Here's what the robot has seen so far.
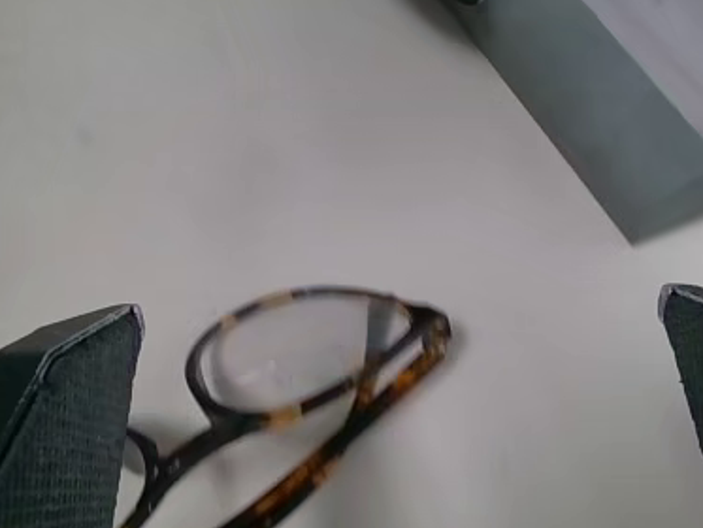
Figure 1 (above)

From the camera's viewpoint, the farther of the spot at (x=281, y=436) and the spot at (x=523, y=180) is the spot at (x=523, y=180).
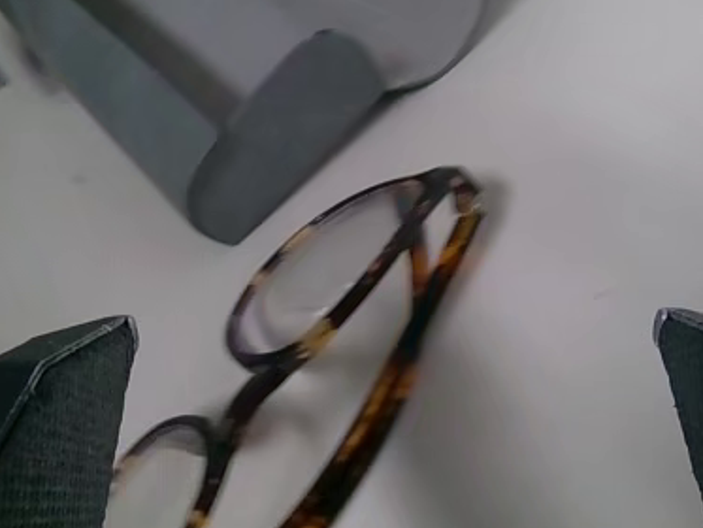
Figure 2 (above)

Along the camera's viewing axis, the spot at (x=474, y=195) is 16.5cm out.
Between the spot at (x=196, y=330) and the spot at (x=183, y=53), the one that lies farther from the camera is the spot at (x=183, y=53).
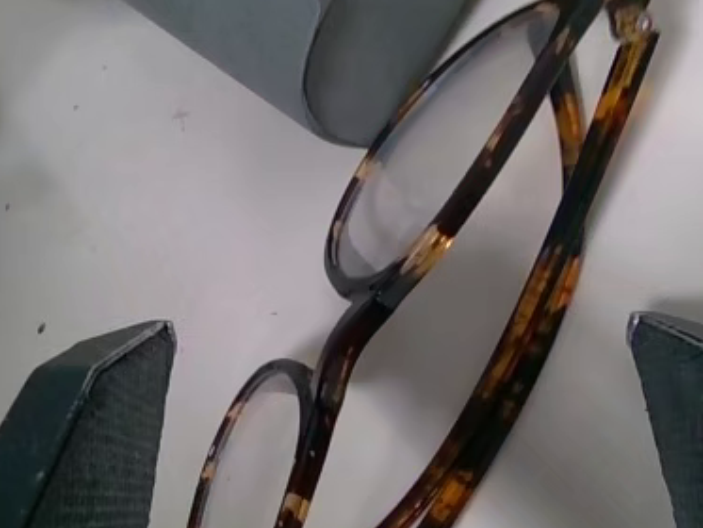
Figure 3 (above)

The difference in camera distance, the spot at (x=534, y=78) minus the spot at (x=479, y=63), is -2.4cm.
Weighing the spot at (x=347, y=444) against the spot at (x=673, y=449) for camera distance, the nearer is the spot at (x=673, y=449).
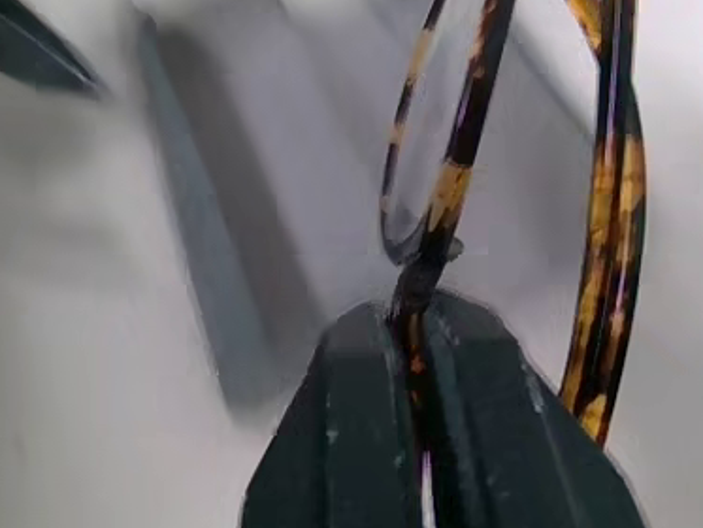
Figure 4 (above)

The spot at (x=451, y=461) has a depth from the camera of 6.6cm.
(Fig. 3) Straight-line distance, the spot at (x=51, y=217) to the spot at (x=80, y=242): 1.6cm.
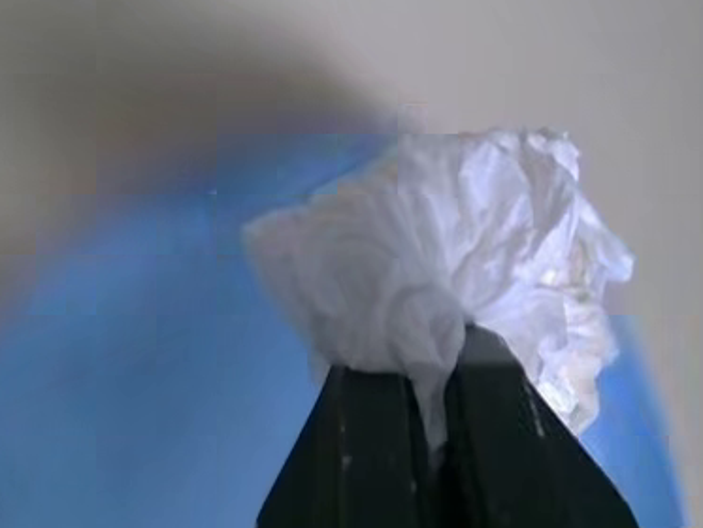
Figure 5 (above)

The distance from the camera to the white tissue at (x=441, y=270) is 9.1cm.
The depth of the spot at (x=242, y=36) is 19.2cm.
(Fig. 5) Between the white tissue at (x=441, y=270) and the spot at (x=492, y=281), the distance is 1.1cm.
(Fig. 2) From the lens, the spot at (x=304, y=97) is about 17.0cm away.
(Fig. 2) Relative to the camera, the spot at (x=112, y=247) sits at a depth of 19.0cm.
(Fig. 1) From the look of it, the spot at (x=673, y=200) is 19.7cm from the camera.
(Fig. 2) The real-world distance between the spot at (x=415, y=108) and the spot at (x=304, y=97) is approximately 3.0cm.
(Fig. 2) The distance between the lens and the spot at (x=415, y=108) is 18.4cm.
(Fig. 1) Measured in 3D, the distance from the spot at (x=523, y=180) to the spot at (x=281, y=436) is 10.4cm.
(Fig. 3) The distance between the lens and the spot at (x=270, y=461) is 13.2cm.
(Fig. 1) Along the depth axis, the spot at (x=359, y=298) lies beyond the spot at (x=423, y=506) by 2.7cm.
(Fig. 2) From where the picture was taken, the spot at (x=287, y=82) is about 16.5cm away.
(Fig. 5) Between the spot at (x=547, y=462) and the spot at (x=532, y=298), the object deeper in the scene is the spot at (x=532, y=298).
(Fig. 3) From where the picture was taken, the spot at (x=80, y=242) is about 18.1cm away.
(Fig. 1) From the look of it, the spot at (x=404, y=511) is 15.9cm from the camera.
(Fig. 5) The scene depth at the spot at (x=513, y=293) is 10.2cm.
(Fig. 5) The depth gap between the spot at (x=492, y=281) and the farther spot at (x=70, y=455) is 2.7cm.
